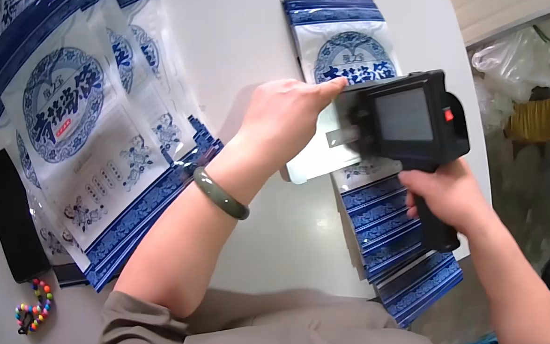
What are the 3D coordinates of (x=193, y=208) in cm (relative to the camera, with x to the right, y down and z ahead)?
(-7.6, 3.2, 25.7)

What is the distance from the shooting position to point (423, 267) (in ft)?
1.262

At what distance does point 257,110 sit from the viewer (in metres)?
0.293

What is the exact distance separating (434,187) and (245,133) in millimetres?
198

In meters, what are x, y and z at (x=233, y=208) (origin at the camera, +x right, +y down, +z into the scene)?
(-0.040, 0.034, 0.272)

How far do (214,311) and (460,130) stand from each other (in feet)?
1.164

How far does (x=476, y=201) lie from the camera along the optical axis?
0.236 metres

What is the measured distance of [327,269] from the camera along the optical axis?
0.389m

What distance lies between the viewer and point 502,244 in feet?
0.704

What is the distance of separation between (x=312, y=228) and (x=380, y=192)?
0.110 m

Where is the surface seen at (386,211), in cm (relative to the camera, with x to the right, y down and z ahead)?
(14.7, 5.4, 36.0)

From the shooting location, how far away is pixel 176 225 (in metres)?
0.252

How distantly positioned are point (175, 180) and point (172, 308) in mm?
128

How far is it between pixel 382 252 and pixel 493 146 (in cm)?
139.0

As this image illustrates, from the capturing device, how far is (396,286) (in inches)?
14.67

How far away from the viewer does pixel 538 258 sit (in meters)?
1.361

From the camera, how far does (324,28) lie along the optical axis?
34.7 cm

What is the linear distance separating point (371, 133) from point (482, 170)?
0.877ft
